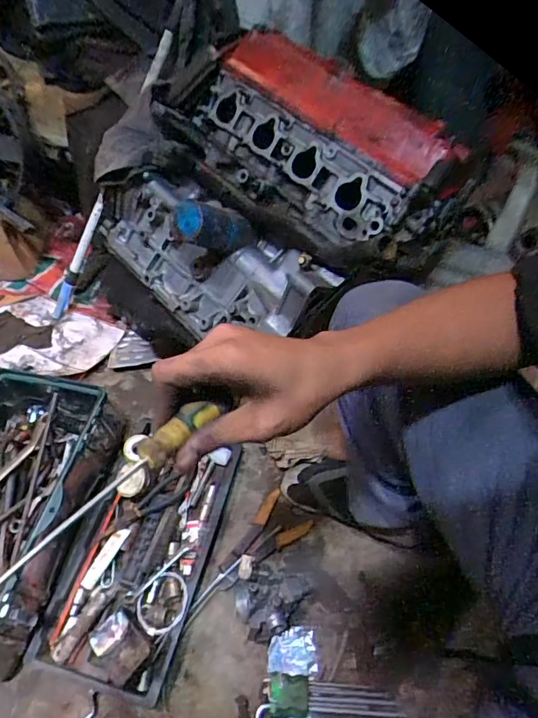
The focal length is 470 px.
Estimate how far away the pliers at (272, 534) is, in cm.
82.5
